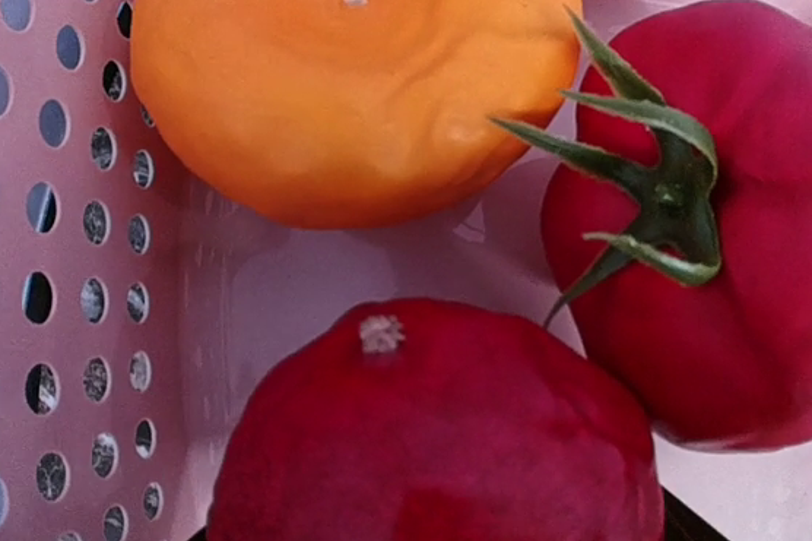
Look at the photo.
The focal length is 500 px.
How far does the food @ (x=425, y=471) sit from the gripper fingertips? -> 0.044 metres.
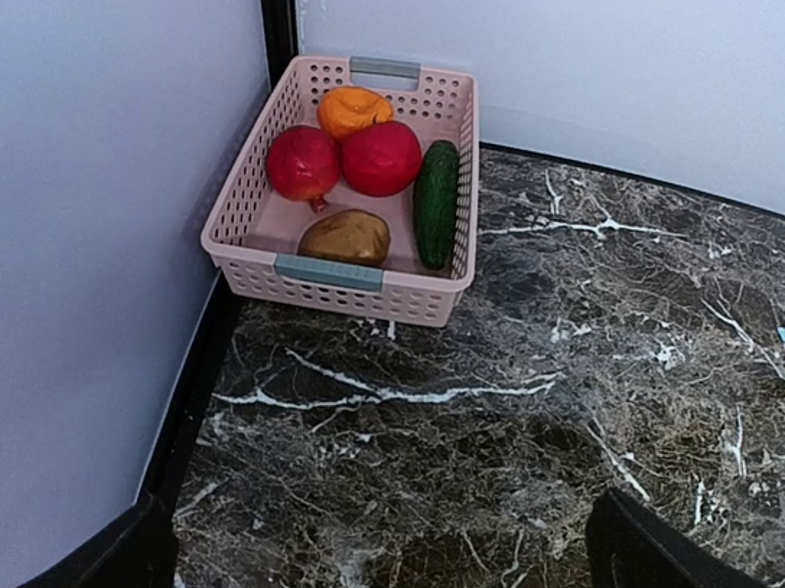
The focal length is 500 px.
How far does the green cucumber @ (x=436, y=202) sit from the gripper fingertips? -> 0.384 metres.
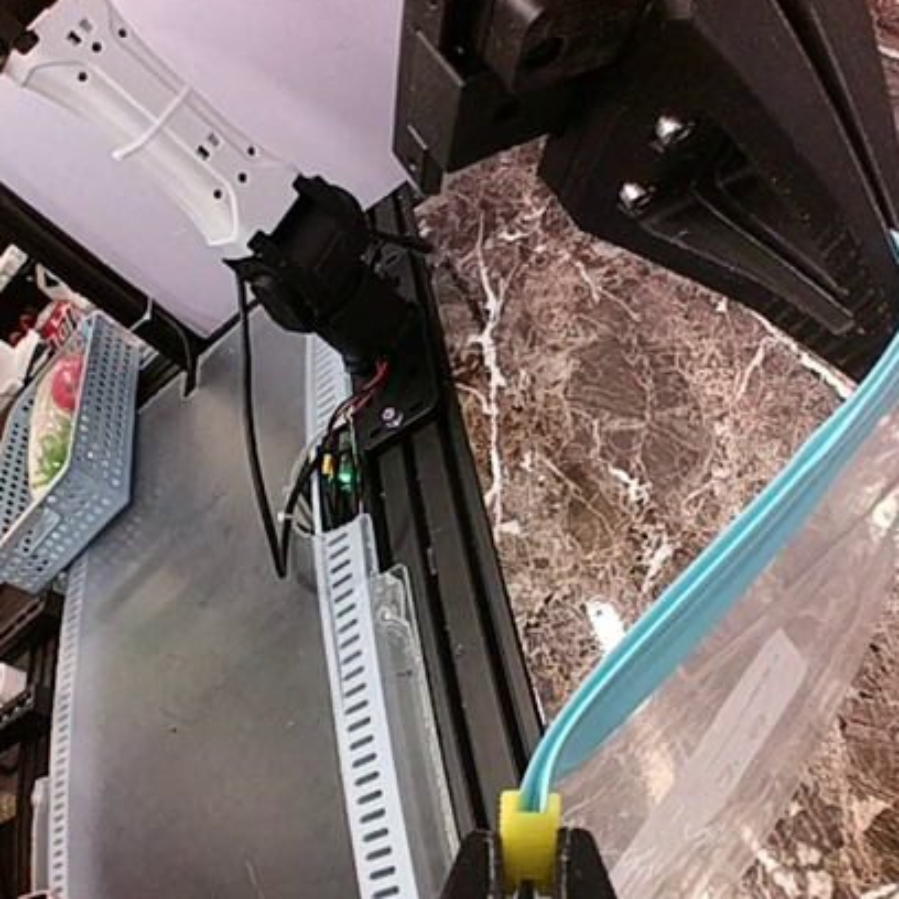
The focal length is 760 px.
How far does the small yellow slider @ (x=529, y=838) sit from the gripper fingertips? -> 0.006 metres.
